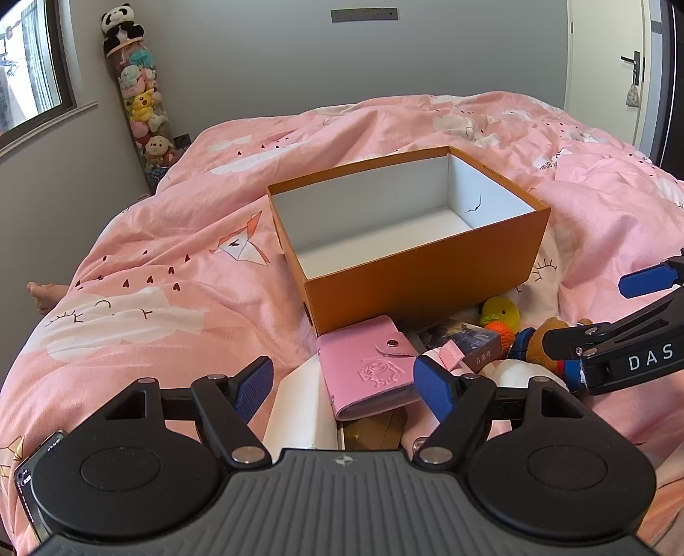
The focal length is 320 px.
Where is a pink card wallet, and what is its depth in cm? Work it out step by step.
Pixel: (367, 359)
Opposite edges: (325, 381), (416, 353)
Size in pixels = √((416 - 325)² + (381 - 353)²) = 95 px
Actual size ≈ 7.8 cm
Distance from the camera = focal length · actual size / size in pixels = 320 · 7.8 / 95 = 26.3 cm
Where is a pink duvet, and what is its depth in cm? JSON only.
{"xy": [184, 290], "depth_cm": 37.8}
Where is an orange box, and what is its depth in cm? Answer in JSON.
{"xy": [369, 236], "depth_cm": 49.4}
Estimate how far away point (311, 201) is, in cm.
46.7
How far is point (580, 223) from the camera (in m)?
0.352
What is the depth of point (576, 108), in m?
1.754
